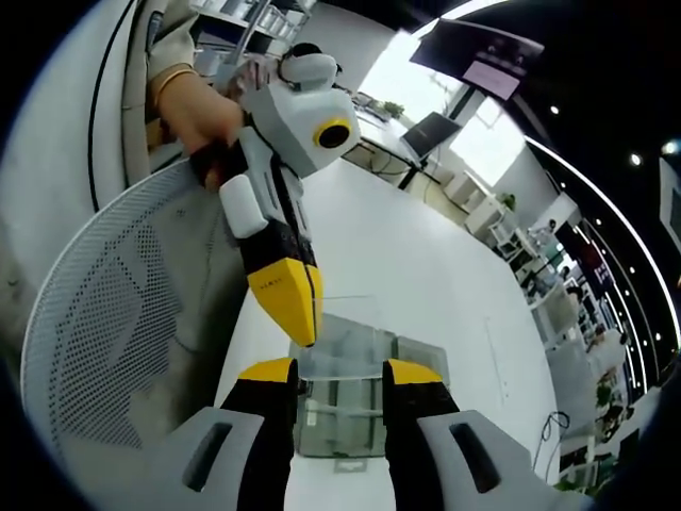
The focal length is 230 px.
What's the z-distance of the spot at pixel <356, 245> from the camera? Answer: Around 443 mm.
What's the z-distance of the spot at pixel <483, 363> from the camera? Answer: Around 397 mm.
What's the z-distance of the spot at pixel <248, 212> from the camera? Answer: Around 104 mm.
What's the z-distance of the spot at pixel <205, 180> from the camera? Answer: Around 150 mm.
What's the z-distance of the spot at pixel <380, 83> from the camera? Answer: Around 3398 mm.
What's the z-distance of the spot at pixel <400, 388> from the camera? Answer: Around 76 mm.
